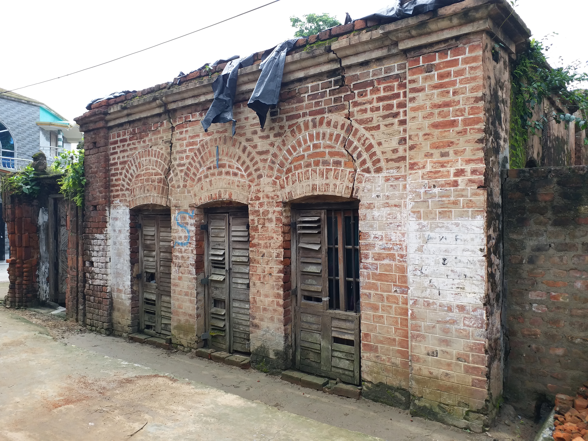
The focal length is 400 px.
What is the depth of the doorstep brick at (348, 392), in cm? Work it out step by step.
Endpoints: (332, 388), (360, 394)
Real size ≈ 31.0 cm
Size in the image = √((360 - 332)² + (394 - 388)²) = 29 px
Depth = focal length × real size / size in the image = 400 × 31.0 / 29 = 427.6 cm
